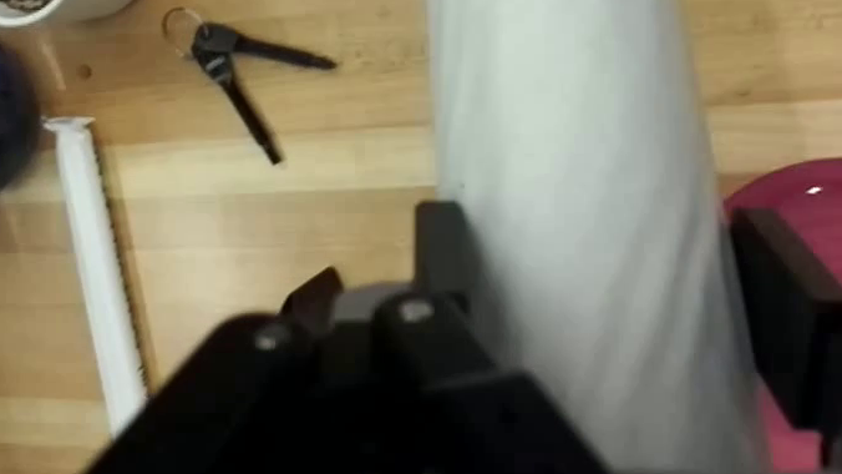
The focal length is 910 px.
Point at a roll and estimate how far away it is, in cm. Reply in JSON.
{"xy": [576, 171], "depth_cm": 14.8}
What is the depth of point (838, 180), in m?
0.334
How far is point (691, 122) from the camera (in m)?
0.159
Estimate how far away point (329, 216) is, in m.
0.413
